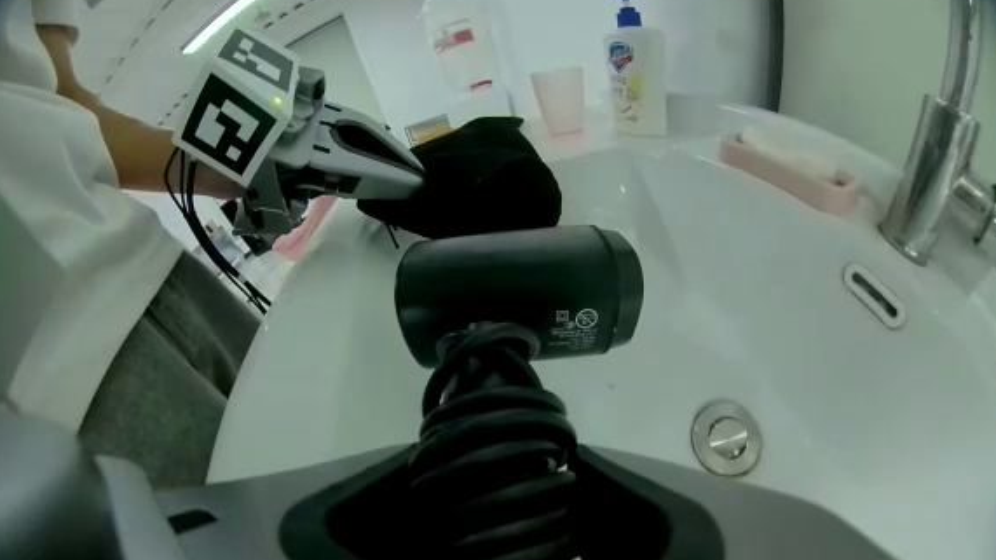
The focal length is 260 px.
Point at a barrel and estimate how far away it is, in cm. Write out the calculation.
Location: (518, 292)
Opposite edges: (396, 307), (643, 284)
Apparent size = sqrt((643 - 396)^2 + (307 - 284)^2) = 248 px
Physical size ≈ 11.9 cm
Distance from the camera = focal length * physical size / apparent size = 260 * 11.9 / 248 = 12.5 cm
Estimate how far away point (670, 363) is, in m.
0.213
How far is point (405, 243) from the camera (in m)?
0.258
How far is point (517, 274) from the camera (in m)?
0.118
